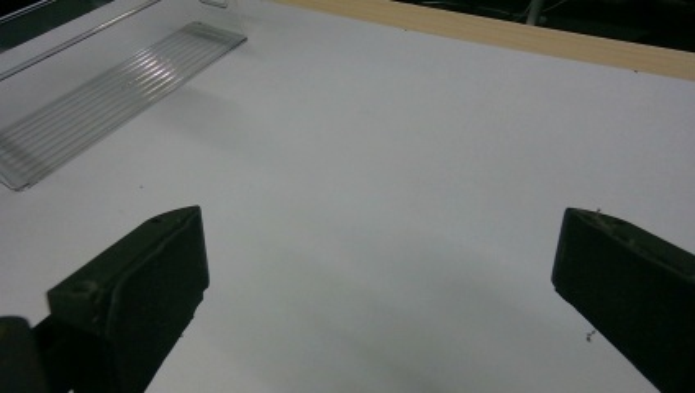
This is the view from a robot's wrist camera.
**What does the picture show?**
Two dark gripper fingers are held open over a mostly bare white surface, with a clear ribbed rack or tray at the upper left.

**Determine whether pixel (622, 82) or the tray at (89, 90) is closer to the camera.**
Pixel (622, 82).

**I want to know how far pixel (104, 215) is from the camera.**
0.242 metres.

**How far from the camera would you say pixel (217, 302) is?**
0.194 metres.

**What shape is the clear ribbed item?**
a long rectangle

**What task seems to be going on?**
unclear; the open gripper holds nothing

